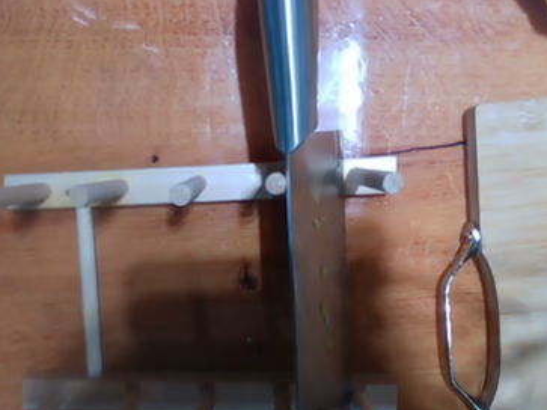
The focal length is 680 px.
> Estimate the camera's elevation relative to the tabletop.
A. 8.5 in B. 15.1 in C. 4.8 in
B
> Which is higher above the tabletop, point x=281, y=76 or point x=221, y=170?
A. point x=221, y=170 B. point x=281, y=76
B
